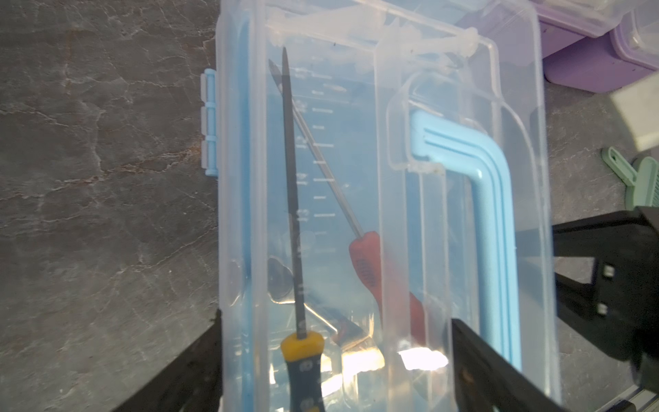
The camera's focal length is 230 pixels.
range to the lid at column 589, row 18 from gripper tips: 34 centimeters.
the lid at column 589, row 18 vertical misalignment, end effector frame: Up 13 centimeters.
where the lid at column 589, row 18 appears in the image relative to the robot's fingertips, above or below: Above.
